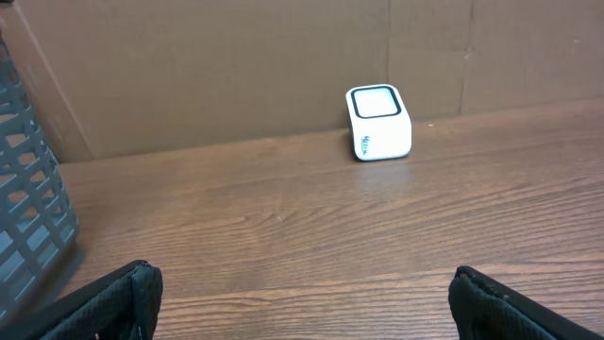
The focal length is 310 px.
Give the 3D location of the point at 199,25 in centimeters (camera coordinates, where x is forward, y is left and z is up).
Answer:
(54.2, 18.5, 25.8)

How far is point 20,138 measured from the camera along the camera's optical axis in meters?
0.286

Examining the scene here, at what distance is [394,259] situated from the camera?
0.315m

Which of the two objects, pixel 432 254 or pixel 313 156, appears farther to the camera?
pixel 313 156

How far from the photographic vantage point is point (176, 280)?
325mm

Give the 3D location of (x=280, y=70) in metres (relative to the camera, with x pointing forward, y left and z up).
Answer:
(0.579, 0.043, 0.190)

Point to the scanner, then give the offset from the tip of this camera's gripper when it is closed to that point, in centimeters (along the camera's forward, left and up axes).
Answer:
(377,121), offset (37.6, -11.5, 11.0)

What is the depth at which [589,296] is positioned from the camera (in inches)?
10.03

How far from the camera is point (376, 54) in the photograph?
561 millimetres

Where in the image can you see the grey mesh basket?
[28,190]

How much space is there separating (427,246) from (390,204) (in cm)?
8.1

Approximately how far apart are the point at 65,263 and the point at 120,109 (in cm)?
38.1

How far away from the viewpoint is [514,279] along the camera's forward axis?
0.277 meters

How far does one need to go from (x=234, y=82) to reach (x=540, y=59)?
1.893 feet

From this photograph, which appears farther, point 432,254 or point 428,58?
point 428,58

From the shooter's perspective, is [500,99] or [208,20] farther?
[500,99]

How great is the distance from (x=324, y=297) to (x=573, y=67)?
25.55 inches

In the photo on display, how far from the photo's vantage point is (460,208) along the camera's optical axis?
369mm

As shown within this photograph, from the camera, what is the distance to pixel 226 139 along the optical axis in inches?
25.85
